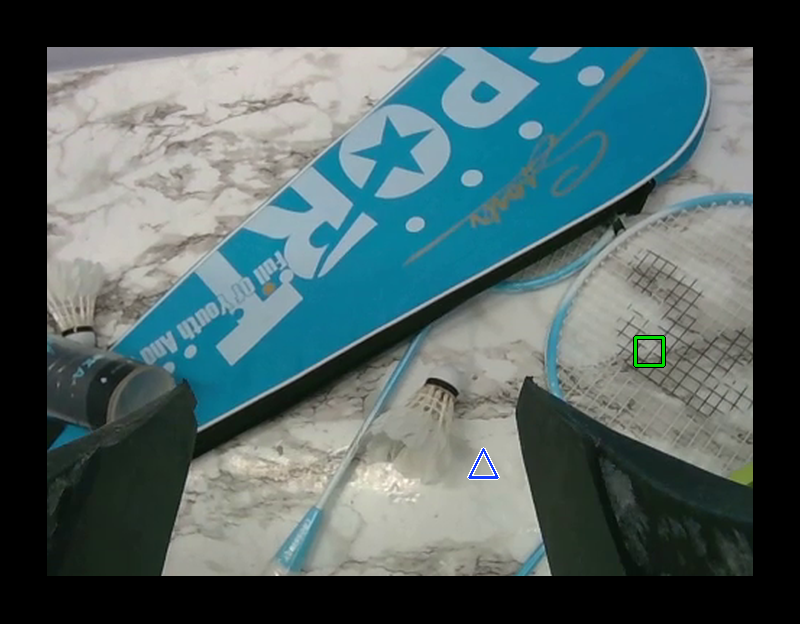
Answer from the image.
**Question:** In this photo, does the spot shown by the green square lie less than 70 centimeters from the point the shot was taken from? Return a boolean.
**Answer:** true

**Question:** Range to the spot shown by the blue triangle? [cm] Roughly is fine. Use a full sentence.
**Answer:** The distance from the camera to the spot shown by the blue triangle comes out to 42 centimeters.

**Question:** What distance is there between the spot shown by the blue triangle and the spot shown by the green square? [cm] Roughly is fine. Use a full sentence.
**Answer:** The spot shown by the blue triangle and the spot shown by the green square are 15 centimeters apart.

